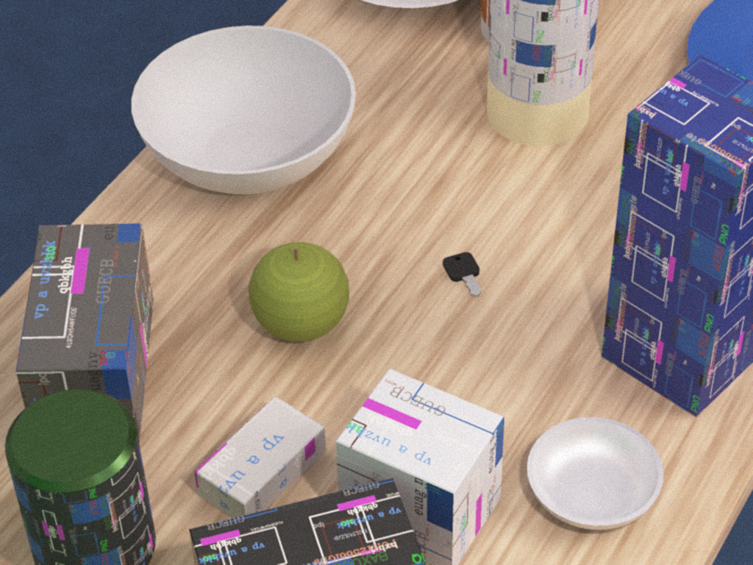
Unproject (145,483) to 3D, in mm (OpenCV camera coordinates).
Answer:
(-134, 117, 1067)

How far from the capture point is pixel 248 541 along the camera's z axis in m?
1.02

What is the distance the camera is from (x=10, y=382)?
3.947 ft

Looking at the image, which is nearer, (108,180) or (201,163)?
(201,163)

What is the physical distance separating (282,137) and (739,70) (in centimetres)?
35.1

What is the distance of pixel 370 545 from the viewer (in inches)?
40.05

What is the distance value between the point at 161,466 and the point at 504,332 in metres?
0.25

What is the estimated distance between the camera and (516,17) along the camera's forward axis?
1271 mm

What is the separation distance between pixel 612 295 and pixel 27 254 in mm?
1228

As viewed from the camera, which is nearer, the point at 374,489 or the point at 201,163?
the point at 374,489

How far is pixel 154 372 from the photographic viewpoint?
1.21 meters

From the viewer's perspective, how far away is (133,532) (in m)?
1.06

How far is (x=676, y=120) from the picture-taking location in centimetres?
104.8

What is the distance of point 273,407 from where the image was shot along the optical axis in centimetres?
115.3

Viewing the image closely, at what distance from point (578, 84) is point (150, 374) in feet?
1.23

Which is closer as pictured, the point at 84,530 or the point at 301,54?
the point at 84,530

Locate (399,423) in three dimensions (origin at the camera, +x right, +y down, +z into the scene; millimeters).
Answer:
(13, 82, 1070)
